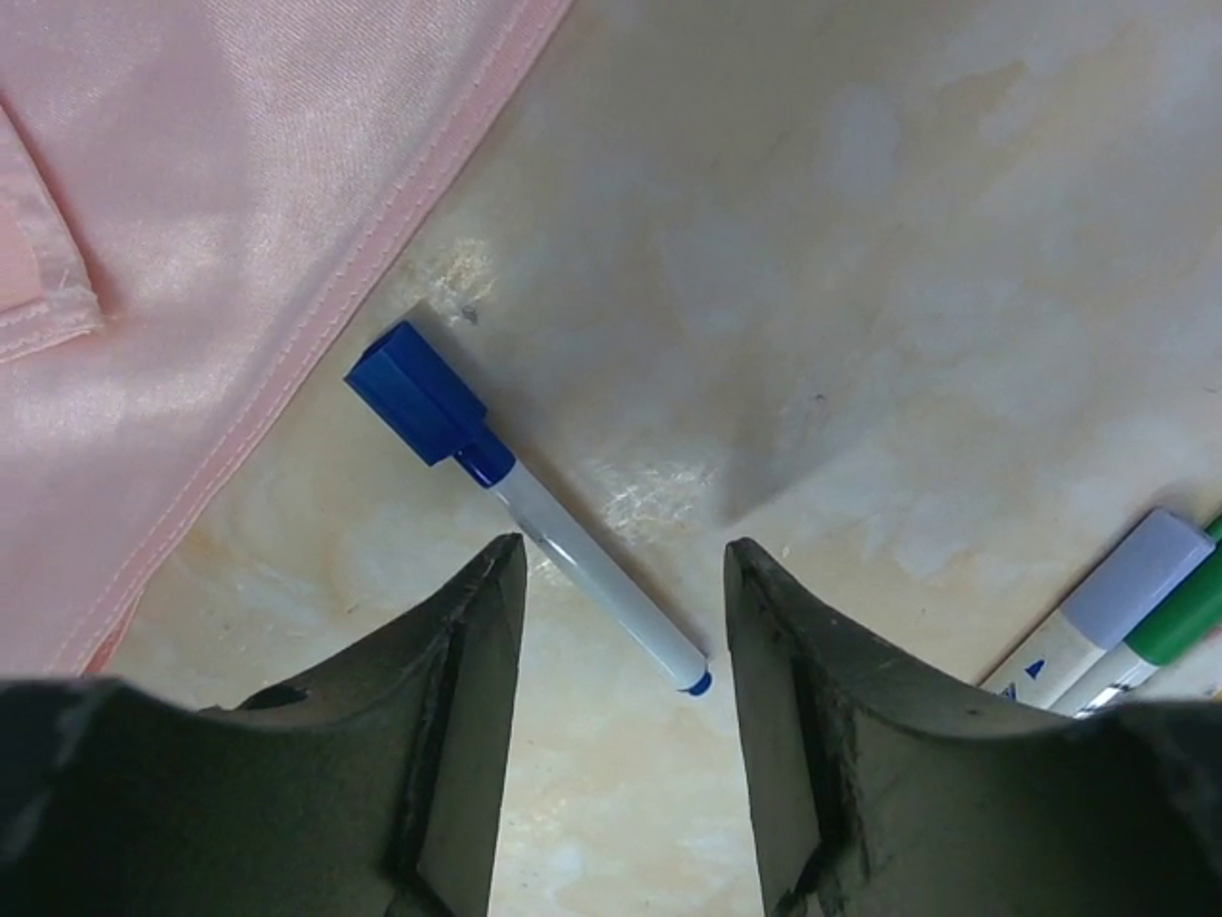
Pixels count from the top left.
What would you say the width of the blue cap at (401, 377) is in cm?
approximately 1.5 centimeters
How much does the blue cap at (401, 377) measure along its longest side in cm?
approximately 3.4 centimeters
